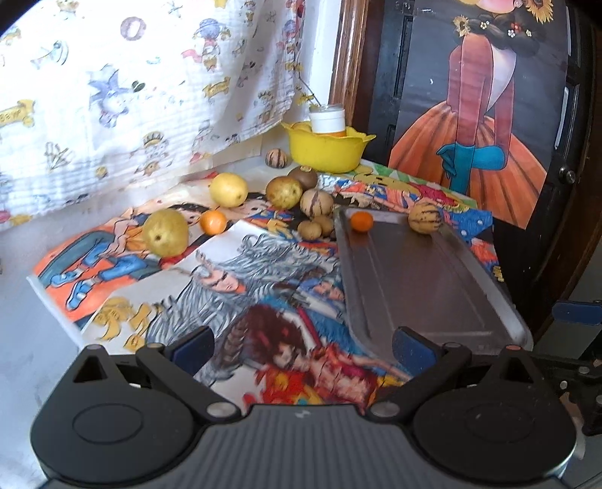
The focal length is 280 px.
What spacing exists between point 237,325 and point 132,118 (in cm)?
26.1

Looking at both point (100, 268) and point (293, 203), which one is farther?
point (293, 203)

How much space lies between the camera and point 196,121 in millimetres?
344

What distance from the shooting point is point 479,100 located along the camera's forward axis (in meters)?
0.676

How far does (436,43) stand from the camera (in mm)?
631

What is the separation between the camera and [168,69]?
0.833 ft

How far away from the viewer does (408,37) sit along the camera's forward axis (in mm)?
657

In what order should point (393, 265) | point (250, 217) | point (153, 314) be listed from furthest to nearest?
point (250, 217) → point (393, 265) → point (153, 314)

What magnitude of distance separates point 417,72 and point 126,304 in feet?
3.266

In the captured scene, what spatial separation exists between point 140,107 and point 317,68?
0.597 meters

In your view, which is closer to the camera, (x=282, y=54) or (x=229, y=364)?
(x=229, y=364)

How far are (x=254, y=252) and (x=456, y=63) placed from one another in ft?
3.001

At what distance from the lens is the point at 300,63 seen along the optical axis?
0.606 metres

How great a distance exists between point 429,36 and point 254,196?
0.825m

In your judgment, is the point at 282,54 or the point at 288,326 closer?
the point at 288,326

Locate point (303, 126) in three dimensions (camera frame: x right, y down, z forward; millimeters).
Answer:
(0, -317, 600)

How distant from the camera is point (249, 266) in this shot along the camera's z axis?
288 mm

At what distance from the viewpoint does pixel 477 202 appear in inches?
33.38

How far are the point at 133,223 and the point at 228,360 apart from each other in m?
0.268

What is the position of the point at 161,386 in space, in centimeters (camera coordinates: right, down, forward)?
(-4.3, 3.9, 7.1)

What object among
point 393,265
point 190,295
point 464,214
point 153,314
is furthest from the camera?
point 464,214

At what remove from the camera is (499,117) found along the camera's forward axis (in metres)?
0.671

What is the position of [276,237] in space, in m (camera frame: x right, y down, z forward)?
(-0.033, -0.030, 0.346)
